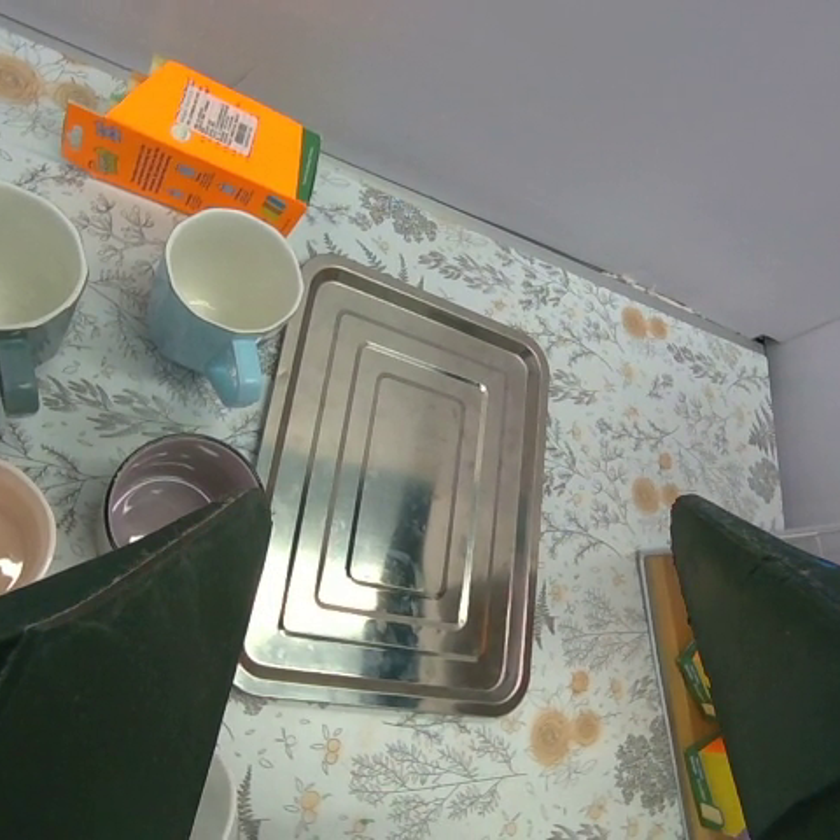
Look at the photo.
**Question:** How far must the jaws travel forward to reach the level of the pale blue cup at (226, 289), in m? A rough figure will do.
**Answer:** ~0.28 m.

**Question:** how far r the fingers from the orange box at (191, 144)
Report lengths in m. A rough figure will do.
**Answer:** ~0.42 m.

**Question:** Check whether the pale blue cup at (226, 289) lies right of the TCP. Write 1 for yes and 0 for no.
**Answer:** 0

